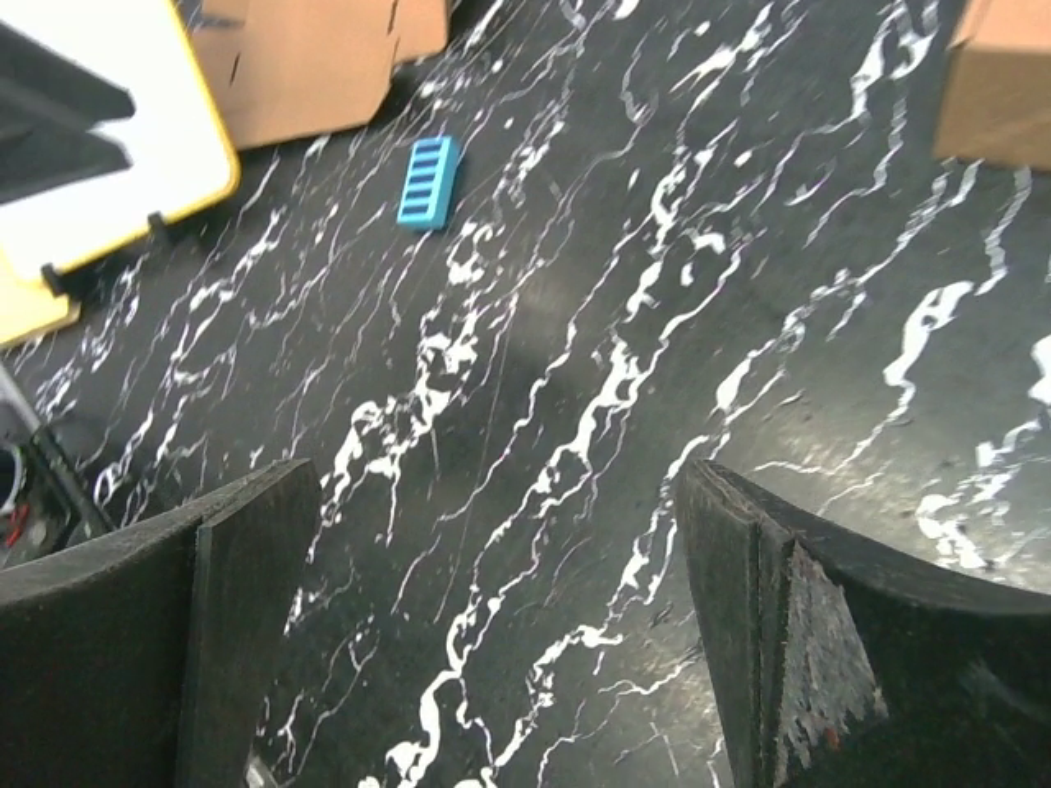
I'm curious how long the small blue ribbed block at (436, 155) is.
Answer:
63 millimetres
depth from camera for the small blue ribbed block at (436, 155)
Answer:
416 millimetres
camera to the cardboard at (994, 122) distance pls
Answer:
263 millimetres
